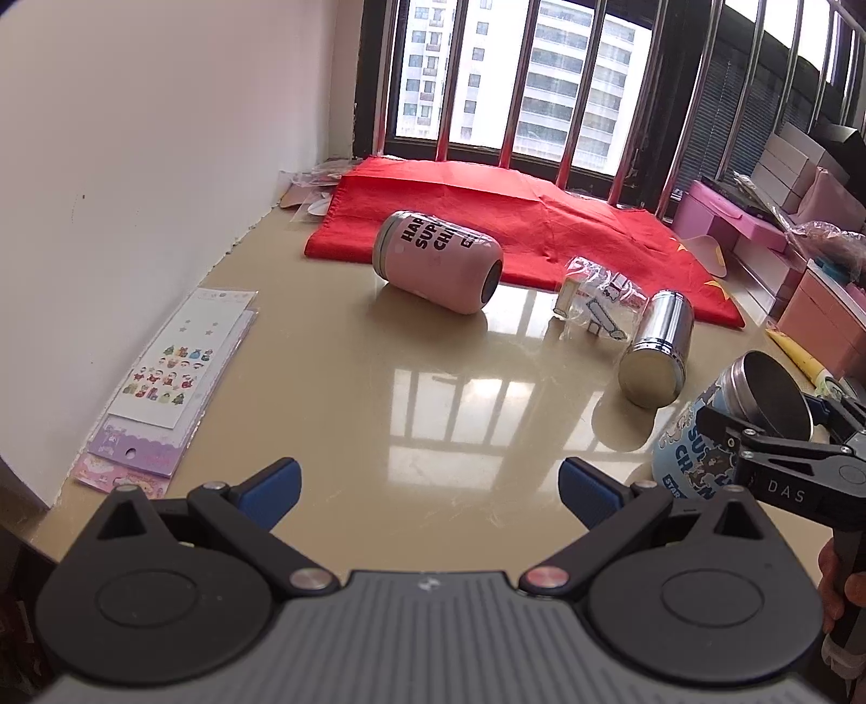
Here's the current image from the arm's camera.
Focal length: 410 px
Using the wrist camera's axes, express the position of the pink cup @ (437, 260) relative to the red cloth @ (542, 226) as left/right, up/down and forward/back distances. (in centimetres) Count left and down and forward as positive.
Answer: [15.4, 10.4, -18.9]
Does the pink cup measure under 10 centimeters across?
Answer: Yes.
